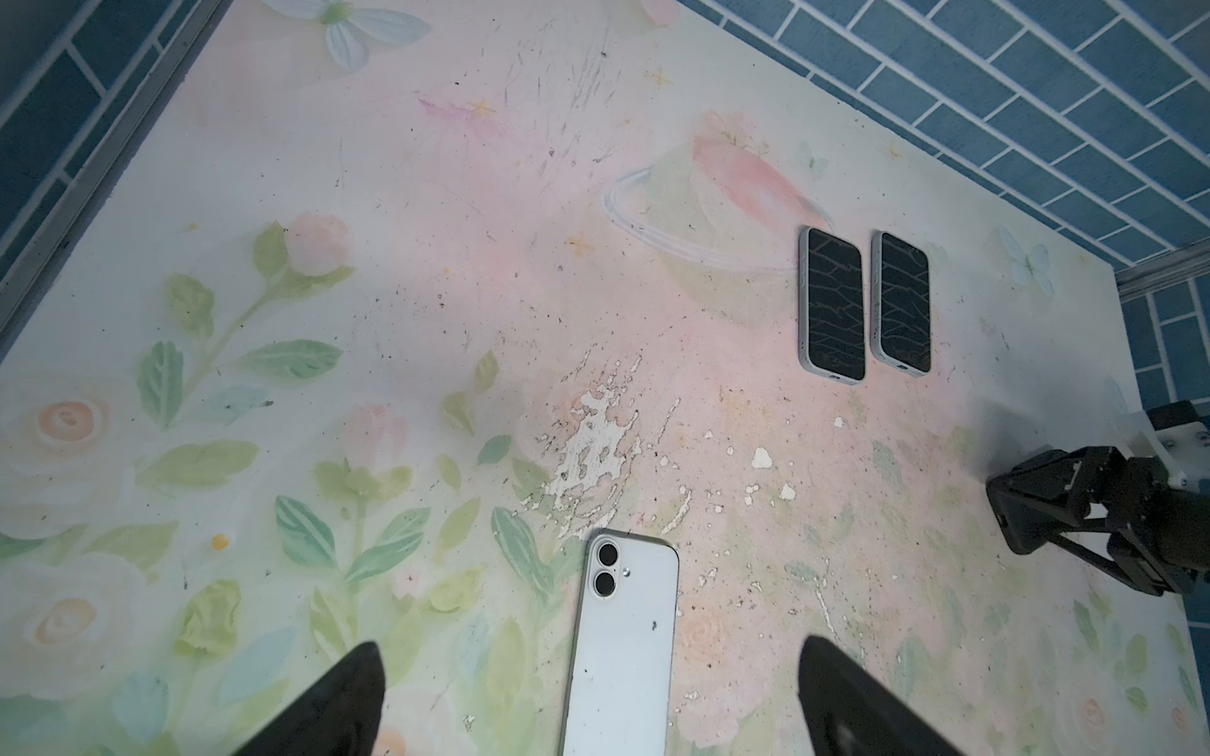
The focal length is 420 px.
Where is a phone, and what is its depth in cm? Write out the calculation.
Pixel: (615, 720)
Edges: (575, 641), (672, 653)
Apparent size = √((672 − 575)² + (653 − 641)²) = 98 px
Physical size ≈ 7.2 cm
Distance from the camera = focal length × physical size / apparent size = 420 × 7.2 / 98 = 30.9 cm
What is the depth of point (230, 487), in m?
0.247
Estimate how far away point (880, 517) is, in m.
0.392
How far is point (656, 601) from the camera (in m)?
0.308
